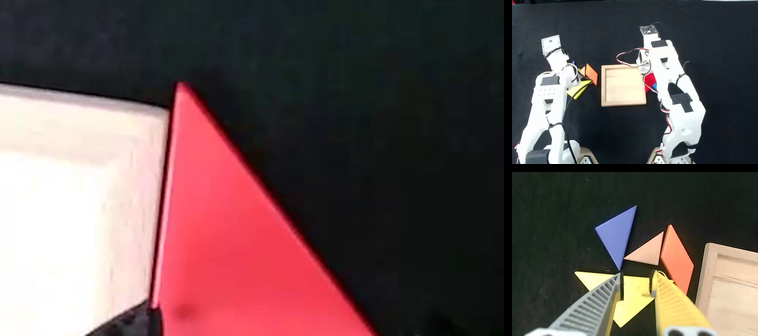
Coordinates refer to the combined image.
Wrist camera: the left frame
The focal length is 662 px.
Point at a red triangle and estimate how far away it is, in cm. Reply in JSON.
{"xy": [225, 276], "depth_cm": 13.5}
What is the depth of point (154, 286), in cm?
13.7
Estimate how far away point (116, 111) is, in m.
0.124
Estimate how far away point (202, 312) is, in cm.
13.8
